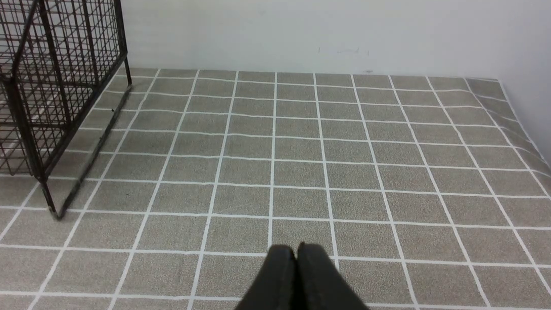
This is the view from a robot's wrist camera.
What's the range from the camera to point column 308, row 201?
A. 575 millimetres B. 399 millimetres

B

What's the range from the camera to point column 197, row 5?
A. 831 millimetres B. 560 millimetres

B

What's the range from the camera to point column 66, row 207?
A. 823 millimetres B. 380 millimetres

B

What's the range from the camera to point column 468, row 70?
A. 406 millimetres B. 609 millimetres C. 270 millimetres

B

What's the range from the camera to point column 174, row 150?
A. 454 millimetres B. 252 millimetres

A

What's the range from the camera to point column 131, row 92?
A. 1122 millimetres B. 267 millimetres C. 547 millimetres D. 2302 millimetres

C

